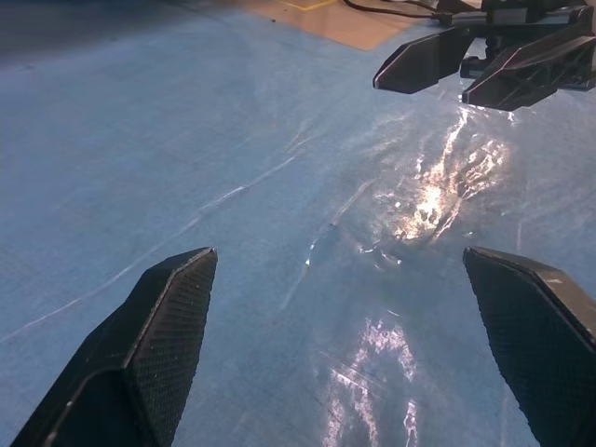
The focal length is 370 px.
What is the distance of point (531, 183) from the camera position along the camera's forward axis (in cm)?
29.5

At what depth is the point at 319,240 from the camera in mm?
214

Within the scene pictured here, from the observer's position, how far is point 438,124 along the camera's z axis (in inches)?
13.75

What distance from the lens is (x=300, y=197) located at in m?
0.240

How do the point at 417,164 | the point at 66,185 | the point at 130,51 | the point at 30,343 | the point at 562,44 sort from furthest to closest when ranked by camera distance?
the point at 130,51
the point at 417,164
the point at 66,185
the point at 562,44
the point at 30,343

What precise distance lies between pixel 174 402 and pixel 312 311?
10.7 centimetres

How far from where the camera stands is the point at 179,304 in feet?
0.259

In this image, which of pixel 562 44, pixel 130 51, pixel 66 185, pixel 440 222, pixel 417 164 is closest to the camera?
pixel 562 44

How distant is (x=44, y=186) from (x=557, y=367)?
0.826ft

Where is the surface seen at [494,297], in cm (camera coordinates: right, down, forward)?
(4.6, 1.7, 8.8)

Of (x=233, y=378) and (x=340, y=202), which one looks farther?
(x=340, y=202)

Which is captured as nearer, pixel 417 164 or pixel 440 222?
pixel 440 222

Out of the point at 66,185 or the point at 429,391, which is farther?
the point at 66,185

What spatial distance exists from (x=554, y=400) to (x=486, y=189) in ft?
0.790

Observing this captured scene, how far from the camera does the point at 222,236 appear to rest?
20.4 centimetres

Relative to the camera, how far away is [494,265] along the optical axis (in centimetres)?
8.8

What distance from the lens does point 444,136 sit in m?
0.334

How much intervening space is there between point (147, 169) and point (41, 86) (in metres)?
0.150

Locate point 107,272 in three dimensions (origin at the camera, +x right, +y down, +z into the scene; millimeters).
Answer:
(-96, 22, 175)

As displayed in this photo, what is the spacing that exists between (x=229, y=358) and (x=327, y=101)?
270 mm

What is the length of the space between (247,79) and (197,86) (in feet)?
0.171

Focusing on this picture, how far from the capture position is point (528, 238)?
0.243 m

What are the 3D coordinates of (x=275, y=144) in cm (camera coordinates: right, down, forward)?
(-2.2, -6.4, 28.1)
